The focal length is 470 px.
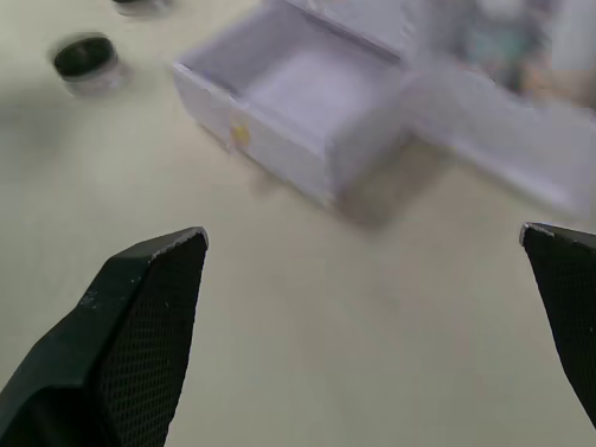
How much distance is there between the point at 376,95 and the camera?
271 mm

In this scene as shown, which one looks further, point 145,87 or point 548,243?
point 145,87

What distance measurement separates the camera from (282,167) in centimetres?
29.7

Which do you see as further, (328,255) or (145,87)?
(145,87)

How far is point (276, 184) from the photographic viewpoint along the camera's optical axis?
318 mm

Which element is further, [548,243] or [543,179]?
[543,179]

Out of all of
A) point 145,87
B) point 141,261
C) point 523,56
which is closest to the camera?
point 141,261

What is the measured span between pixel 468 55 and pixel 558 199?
0.099m

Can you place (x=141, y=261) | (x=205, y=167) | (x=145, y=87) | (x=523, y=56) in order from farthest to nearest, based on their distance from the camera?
(x=145, y=87) → (x=205, y=167) → (x=523, y=56) → (x=141, y=261)

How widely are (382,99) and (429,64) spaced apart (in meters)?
0.038

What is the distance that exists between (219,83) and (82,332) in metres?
0.307

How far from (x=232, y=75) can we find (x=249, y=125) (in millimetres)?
79

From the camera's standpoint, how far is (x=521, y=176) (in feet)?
0.899

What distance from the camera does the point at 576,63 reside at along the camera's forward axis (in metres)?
0.221

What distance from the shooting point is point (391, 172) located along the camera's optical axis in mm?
310

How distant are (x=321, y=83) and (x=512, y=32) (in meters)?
0.156

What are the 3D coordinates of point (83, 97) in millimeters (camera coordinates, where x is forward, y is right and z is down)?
(413, -186, -110)

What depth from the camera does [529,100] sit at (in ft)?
0.812

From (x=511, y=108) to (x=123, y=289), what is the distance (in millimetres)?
243

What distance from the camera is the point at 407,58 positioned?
0.274m

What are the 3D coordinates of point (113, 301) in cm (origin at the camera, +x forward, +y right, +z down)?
(6.7, -2.5, 1.1)

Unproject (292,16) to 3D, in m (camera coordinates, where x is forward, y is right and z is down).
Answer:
(0.358, -0.005, -0.162)

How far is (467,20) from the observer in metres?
0.257
